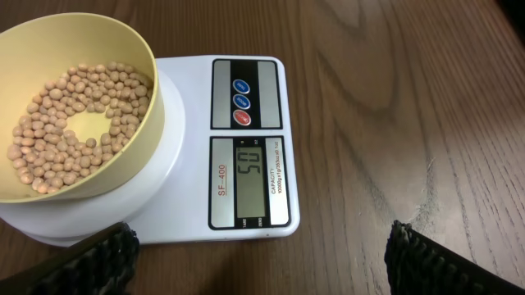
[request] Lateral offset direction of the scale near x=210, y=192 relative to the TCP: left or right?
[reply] left
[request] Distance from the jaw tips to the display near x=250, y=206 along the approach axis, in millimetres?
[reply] 77 mm
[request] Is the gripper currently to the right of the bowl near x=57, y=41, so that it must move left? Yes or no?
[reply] yes
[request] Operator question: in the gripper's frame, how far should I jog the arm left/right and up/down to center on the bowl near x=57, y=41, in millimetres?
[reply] left: 138 mm and up: 59 mm
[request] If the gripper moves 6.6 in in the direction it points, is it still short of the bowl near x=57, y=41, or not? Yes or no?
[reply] no
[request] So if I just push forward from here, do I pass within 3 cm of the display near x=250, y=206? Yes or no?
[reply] no
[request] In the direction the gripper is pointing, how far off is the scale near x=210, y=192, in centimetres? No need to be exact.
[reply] 8 cm
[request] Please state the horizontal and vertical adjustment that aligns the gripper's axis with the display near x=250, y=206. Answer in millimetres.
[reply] left: 9 mm and down: 45 mm
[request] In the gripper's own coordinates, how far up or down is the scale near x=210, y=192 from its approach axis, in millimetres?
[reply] down: 37 mm
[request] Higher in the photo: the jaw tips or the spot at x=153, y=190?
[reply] the spot at x=153, y=190
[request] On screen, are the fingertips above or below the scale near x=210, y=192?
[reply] below
